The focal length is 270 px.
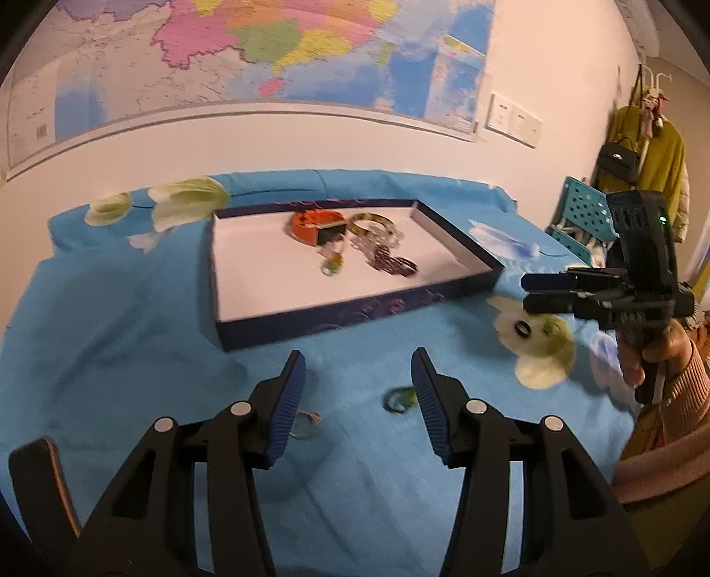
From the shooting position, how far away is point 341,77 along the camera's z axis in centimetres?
32.2

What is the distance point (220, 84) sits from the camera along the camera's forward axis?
10.18 inches

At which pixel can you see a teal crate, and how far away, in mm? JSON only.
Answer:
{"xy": [586, 212], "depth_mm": 718}

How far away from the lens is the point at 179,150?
0.946 ft

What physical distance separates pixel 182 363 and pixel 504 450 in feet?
0.634

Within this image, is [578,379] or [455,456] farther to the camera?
[578,379]

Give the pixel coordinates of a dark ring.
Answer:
(523, 329)

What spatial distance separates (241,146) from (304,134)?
0.097 metres

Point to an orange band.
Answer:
[309,226]

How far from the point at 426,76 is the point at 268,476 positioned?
1.841 ft

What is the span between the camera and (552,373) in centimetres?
20.4

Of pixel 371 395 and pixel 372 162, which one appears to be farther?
pixel 372 162

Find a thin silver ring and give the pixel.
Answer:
[304,423]

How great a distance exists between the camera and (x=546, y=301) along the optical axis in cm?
17.3

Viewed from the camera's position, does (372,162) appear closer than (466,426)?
No

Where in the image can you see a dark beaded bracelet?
[396, 266]

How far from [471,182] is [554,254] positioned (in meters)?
0.250

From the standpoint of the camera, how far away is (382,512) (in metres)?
0.110

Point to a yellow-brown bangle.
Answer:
[373, 218]

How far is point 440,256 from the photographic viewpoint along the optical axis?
1.099 feet

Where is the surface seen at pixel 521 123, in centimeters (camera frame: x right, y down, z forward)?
(41.6, -41.2, 50.9)

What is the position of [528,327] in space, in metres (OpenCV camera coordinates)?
(0.183, 0.045, 0.248)

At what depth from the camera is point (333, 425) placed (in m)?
0.151
